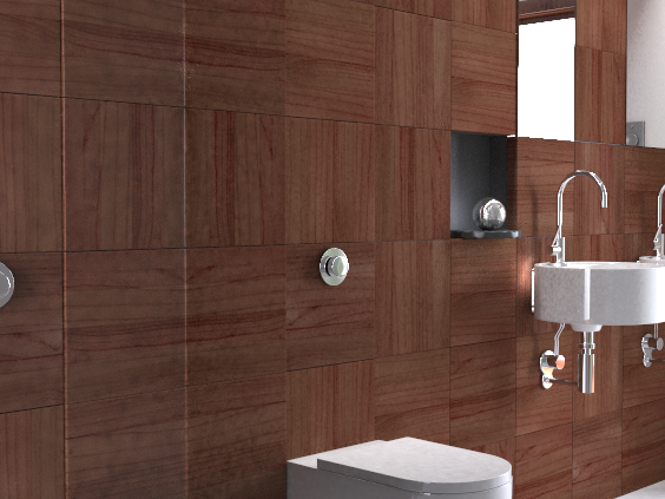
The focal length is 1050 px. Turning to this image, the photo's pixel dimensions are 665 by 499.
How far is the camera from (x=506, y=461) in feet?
5.73

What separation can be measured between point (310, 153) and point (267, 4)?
341mm

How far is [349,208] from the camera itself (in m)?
2.01

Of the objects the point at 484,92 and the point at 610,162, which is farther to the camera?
the point at 484,92

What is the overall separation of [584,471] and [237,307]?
2.99 ft

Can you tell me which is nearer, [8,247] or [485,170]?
[485,170]

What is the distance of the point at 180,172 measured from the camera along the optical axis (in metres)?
2.40

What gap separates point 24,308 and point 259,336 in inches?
18.7

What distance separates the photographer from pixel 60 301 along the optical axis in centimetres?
222

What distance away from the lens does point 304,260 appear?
211 cm

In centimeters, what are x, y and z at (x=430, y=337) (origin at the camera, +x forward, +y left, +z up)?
(186, -18, -16)

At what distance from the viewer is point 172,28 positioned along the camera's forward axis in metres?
2.37

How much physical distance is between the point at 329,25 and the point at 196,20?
0.44 meters

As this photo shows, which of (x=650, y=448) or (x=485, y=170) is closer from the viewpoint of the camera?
(x=650, y=448)

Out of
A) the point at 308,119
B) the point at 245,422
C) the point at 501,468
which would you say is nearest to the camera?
the point at 501,468

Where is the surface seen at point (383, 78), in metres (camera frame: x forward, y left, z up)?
(1.93, -0.10, 0.32)

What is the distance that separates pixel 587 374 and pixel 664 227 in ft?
0.88

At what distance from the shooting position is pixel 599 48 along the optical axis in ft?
5.21

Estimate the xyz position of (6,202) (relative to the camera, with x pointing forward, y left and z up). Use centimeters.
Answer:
(214, 64, 9)

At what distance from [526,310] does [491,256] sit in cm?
12

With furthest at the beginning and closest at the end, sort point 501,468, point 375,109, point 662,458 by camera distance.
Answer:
point 375,109
point 501,468
point 662,458

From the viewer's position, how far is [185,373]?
7.96 ft

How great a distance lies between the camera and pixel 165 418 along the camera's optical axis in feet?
7.85
